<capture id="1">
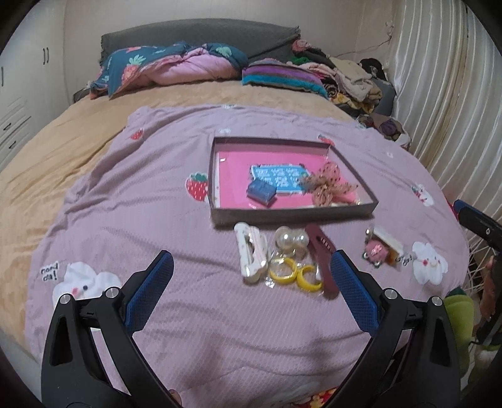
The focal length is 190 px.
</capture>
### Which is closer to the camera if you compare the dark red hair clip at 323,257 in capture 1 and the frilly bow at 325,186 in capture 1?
The dark red hair clip

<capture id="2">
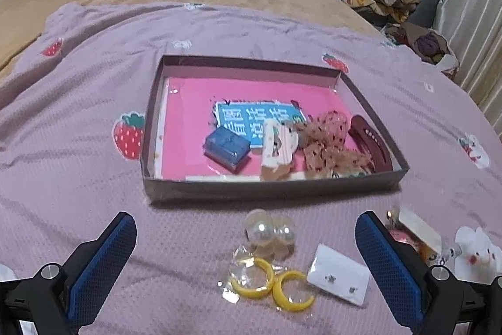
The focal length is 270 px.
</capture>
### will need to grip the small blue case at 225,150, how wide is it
Approx. 4.6 centimetres

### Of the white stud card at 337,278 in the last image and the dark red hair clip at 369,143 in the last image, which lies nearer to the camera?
The white stud card

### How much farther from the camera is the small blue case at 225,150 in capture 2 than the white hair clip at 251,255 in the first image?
5.3 centimetres

